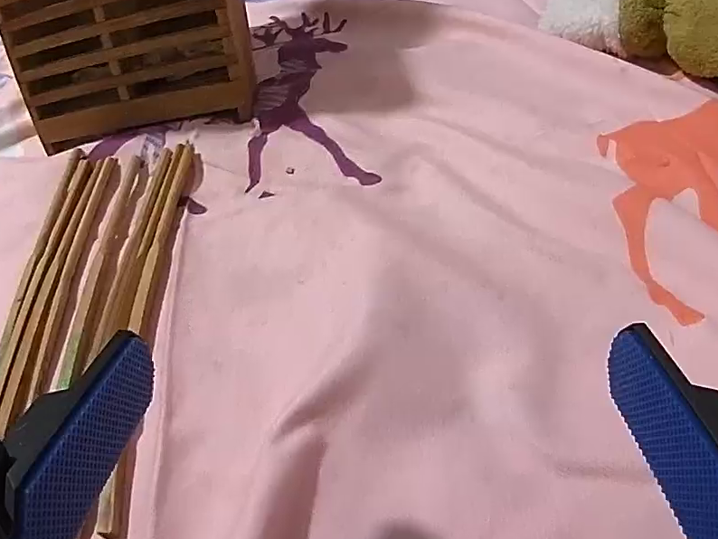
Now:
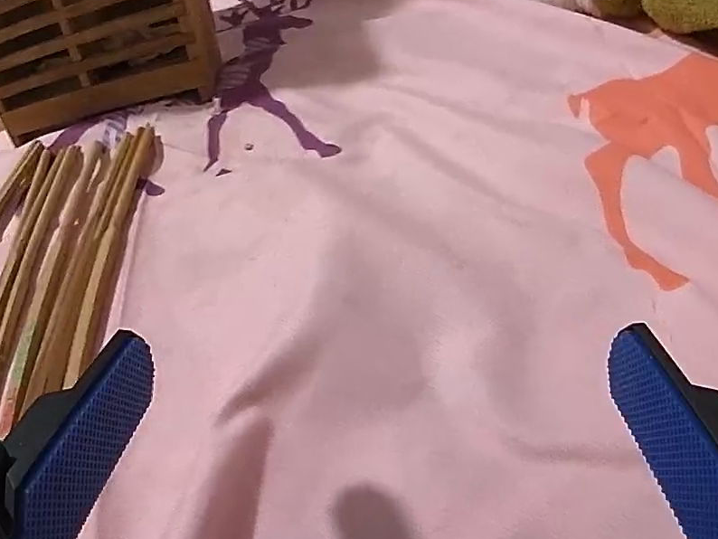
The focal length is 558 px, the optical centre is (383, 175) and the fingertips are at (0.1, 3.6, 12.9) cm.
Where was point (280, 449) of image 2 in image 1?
[334, 463]
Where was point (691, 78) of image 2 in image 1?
[710, 122]
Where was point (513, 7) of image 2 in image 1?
[543, 44]
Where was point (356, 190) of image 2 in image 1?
[399, 219]
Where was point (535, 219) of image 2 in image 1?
[567, 253]
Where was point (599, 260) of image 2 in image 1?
[624, 294]
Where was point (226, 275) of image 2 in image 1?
[276, 296]
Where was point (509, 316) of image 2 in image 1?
[542, 343]
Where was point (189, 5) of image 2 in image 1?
[233, 27]
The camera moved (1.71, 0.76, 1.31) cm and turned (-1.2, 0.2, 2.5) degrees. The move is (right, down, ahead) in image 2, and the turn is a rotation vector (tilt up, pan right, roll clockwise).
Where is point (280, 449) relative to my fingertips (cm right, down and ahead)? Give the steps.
Match in image 1: (334, 463)
Lens distortion: too large to triangulate
Estimated depth ≈ 14.0 cm
Right of the camera ≈ -2.8 cm
Down from the camera ≈ 7.6 cm
From the fingertips = (right, down, depth) - fingertips = (-2.8, 7.6, 14.0) - (0.1, 3.6, 12.9) = (-2.9, 4.0, 1.1) cm
Is that point where the fingertips would close? no
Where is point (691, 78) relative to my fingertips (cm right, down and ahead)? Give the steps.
Match in image 1: (710, 122)
Lens distortion: too large to triangulate
Estimated depth ≈ 24.0 cm
Right of the camera ≈ 15.1 cm
Down from the camera ≈ -4.7 cm
From the fingertips = (right, down, depth) - fingertips = (15.1, -4.7, 24.0) - (0.1, 3.6, 12.9) = (15.0, -8.3, 11.1) cm
Is that point where the fingertips would close? no
